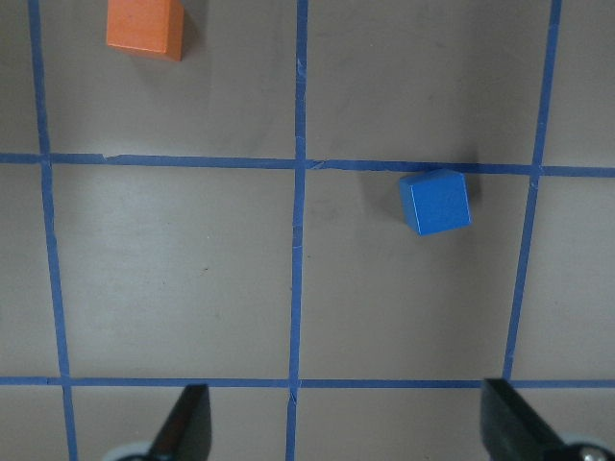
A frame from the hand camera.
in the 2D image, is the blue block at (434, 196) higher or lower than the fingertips Higher.
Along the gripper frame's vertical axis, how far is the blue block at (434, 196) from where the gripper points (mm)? Up: 61 millimetres.
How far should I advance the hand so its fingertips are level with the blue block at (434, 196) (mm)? 246 millimetres.
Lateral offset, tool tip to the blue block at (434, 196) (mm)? Right: 99 millimetres.
